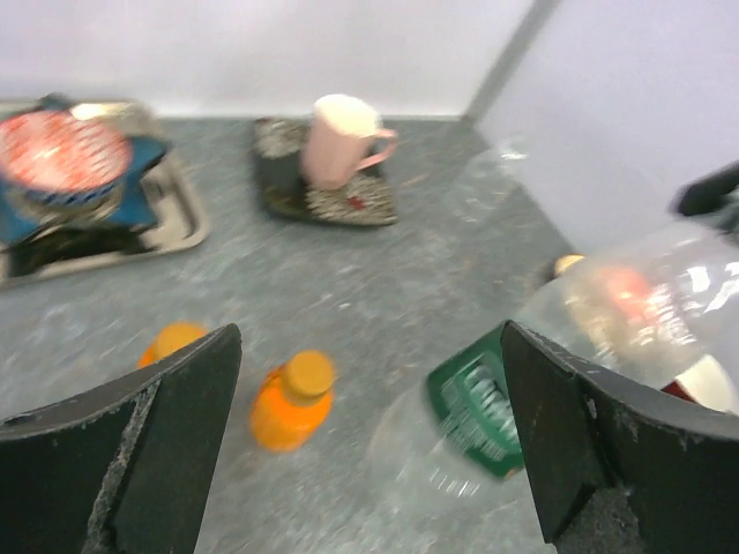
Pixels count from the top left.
Is pixel (89, 84) in excess of 39 cm from the lens? True or false?
true
I'd like to know the distance between pixel (403, 201) and pixel (657, 129). [centimetres]
43.5 cm
how about pixel (629, 322), is it farther than 40 cm from the camera
True or false?
false
Is pixel (403, 201) or pixel (381, 330) the nearer one?
pixel (381, 330)
Which is closer: pixel (375, 181), pixel (150, 502)?
pixel (150, 502)
Estimate how far from the lens pixel (657, 129) is. [centimetres]
73.3 cm
